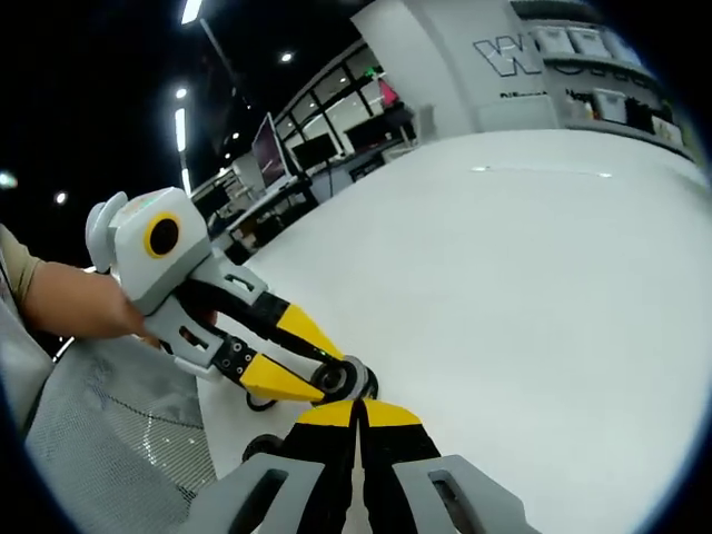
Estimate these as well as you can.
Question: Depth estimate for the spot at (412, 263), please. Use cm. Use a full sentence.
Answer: Along the camera's viewing axis, the spot at (412, 263) is 23.3cm out.

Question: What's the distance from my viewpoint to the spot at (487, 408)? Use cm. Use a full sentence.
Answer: The camera is separated from the spot at (487, 408) by 9.7cm.

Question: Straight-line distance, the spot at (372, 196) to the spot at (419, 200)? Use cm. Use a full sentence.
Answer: The segment joining the spot at (372, 196) and the spot at (419, 200) has a length of 17.0cm.

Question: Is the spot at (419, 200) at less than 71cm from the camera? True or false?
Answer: true

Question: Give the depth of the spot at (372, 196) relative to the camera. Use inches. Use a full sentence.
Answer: From where the picture was taken, the spot at (372, 196) is about 19.9in away.

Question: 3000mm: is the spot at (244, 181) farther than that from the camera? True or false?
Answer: true

